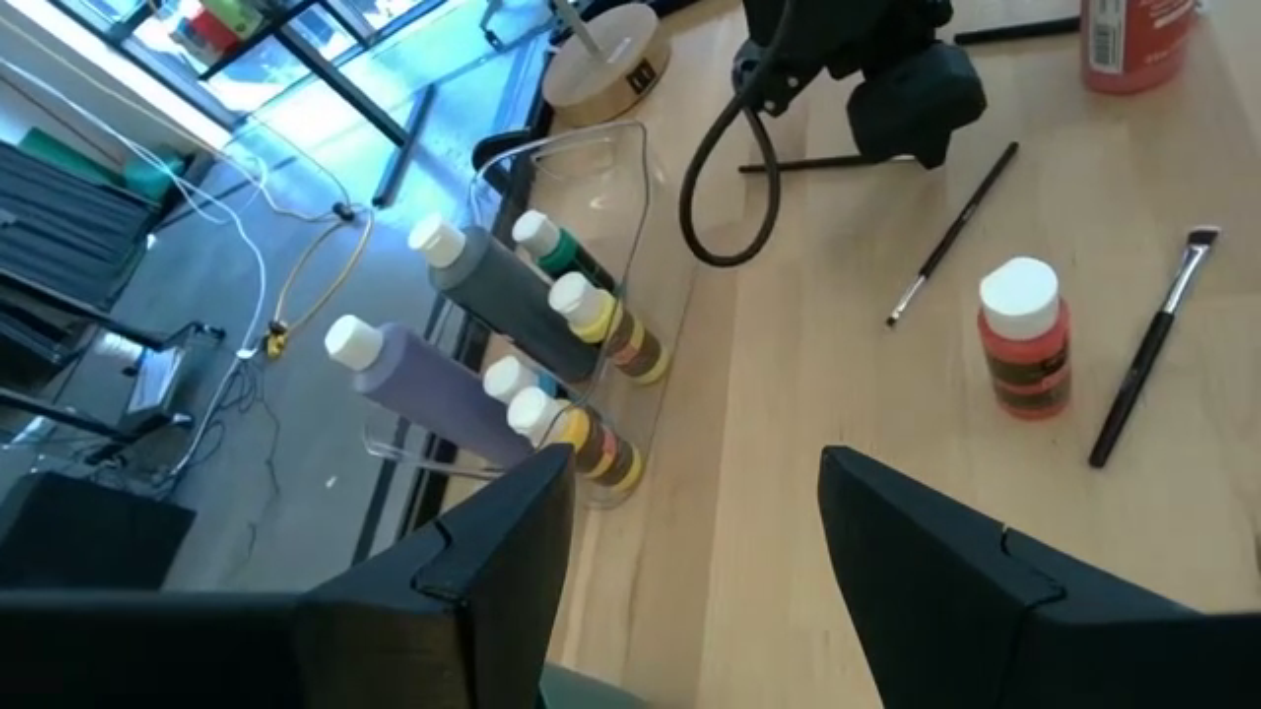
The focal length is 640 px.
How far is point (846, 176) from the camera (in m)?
0.449
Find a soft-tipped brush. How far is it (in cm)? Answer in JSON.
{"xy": [1206, 235], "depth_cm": 30.9}
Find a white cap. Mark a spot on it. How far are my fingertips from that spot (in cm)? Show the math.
Where the fingertips would meet: at (695, 472), depth ≈ 11.0 cm
White cap: at (1021, 286), depth ≈ 24.7 cm
Ahead = object depth − fingertip depth = 24.7 − 11.0 = 13.7 cm
Right of the fingertips ≈ 14.0 cm
Down from the fingertips ≈ -4.8 cm
Distance = √(ahead² + right² + down²) = √(13.7² + 14.0² + (-4.8)²) = 20.2 cm
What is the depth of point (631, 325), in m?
0.412
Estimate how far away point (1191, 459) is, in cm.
27.4
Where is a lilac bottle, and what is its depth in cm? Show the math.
Pixel: (408, 377)
Edge pixels: (411, 421), (449, 359)
Size in the image = √((449 − 411)² + (421 − 359)²) = 73 px
True size ≈ 4.6 cm
Depth = focal length × true size / size in the image = 640 × 4.6 / 73 = 40.3 cm
